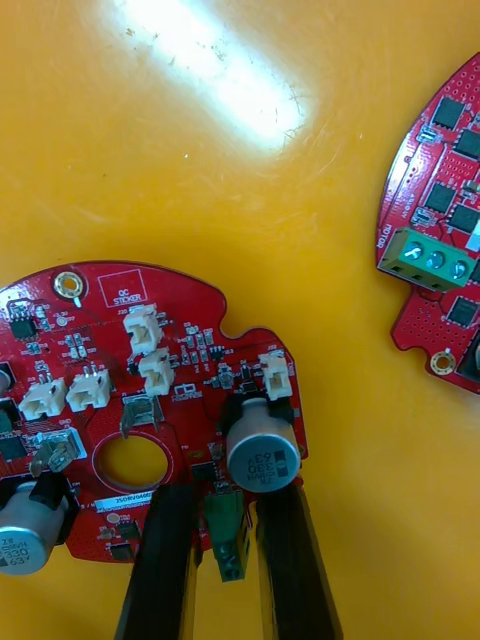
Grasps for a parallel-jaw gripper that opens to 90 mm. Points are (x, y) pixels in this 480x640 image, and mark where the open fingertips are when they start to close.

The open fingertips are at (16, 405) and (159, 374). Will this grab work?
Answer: No

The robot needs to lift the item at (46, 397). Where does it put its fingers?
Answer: [[58, 336], [84, 440]]

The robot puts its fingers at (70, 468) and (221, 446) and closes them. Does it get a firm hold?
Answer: No

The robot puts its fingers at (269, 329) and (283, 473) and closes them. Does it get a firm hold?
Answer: Yes

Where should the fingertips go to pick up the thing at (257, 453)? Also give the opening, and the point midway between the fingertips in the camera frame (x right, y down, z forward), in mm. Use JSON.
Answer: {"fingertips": [[176, 422], [335, 397]], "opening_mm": 38, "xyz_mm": [6, 24, 93]}

